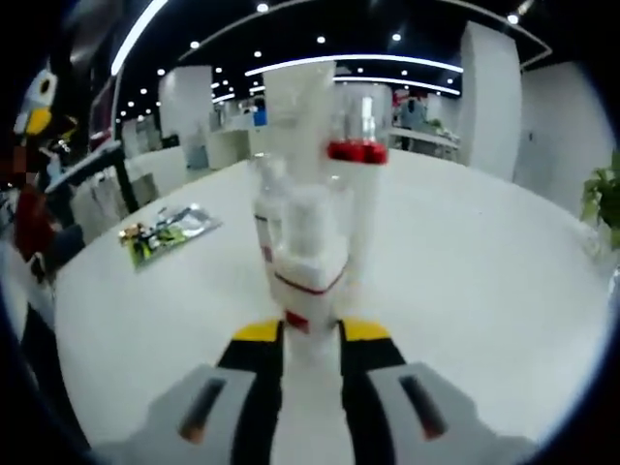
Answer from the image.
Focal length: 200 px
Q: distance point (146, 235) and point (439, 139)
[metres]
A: 2.695
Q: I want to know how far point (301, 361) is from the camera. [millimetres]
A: 123
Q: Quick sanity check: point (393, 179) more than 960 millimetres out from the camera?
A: no
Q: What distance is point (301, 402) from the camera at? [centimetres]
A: 9.6
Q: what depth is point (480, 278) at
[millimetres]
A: 172
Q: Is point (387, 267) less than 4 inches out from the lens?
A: no
